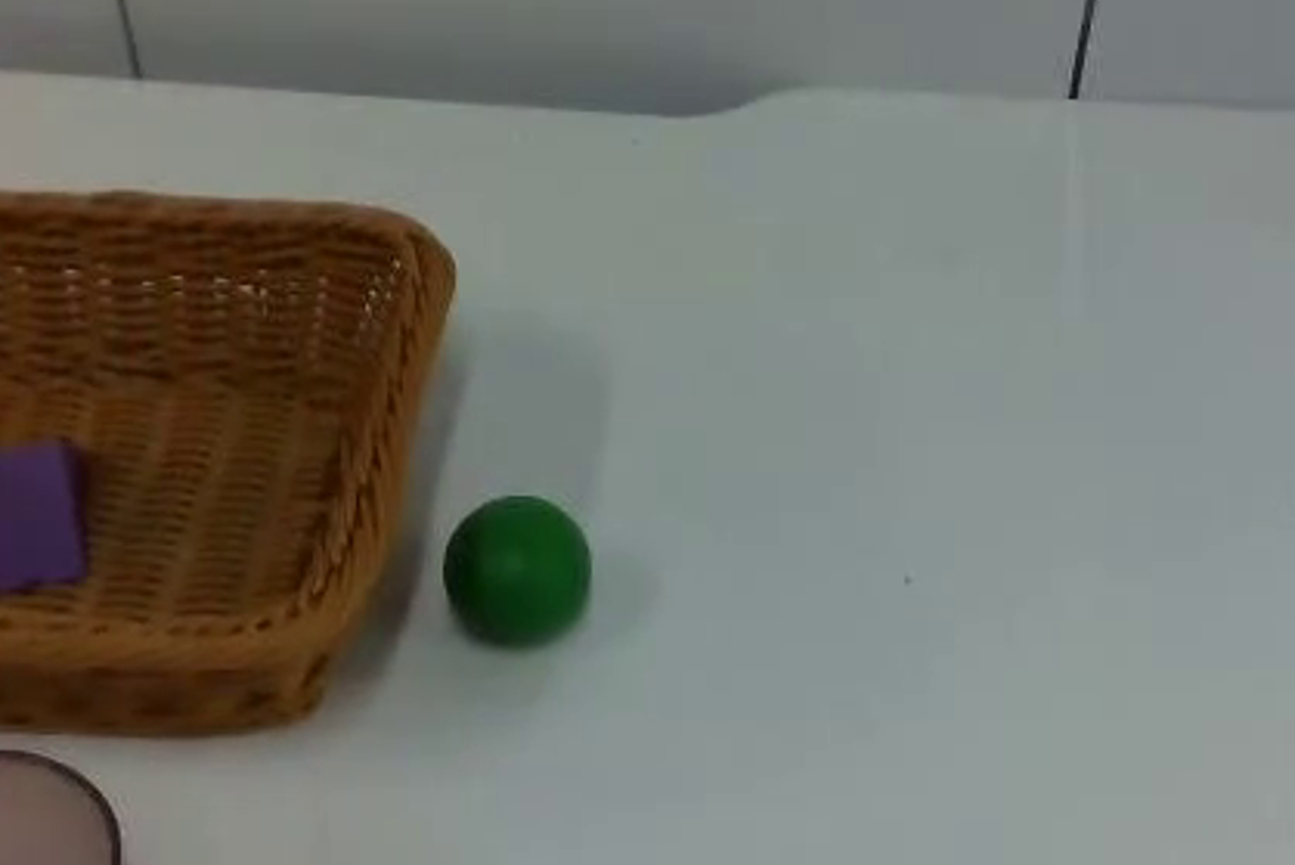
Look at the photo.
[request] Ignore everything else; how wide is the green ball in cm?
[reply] 4.3 cm
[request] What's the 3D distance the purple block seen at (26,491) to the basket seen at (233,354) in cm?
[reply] 10.1 cm
